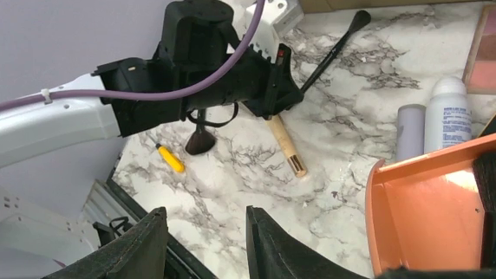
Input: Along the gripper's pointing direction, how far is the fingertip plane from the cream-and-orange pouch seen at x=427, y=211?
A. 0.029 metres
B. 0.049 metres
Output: B
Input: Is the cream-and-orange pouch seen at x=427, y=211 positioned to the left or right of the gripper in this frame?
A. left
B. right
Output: B
